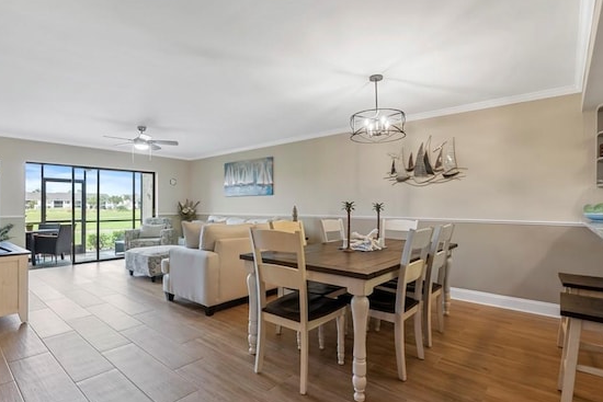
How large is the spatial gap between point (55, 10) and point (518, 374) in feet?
12.8

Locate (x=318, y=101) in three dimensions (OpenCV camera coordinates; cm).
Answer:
(19, -120, 377)

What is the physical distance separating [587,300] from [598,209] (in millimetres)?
1710

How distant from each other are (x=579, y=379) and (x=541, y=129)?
2.47 metres

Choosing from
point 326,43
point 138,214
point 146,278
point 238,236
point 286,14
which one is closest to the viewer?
point 286,14

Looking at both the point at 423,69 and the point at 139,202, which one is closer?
the point at 423,69

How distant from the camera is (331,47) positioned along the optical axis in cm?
248

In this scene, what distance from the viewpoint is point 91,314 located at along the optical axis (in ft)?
10.2

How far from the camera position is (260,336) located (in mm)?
2104

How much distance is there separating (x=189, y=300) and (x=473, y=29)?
146 inches

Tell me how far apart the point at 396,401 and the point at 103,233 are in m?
6.59

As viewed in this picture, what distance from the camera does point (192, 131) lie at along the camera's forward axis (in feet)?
17.0

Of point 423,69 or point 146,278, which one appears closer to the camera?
point 423,69

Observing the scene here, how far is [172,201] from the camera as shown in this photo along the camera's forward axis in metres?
7.44

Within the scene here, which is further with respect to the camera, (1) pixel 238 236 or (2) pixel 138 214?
(2) pixel 138 214

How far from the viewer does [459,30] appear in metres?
2.26

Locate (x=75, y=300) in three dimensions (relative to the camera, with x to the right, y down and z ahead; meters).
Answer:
(-2.73, 1.20, 3.56)

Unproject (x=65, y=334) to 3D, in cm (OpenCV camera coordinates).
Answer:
(-211, 119, 263)

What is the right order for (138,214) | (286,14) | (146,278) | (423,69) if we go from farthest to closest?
(138,214), (146,278), (423,69), (286,14)

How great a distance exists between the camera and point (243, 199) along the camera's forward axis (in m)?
6.62

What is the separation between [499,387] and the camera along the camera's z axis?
6.75 ft

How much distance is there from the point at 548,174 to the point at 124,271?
6144mm

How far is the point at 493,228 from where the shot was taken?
3773 millimetres
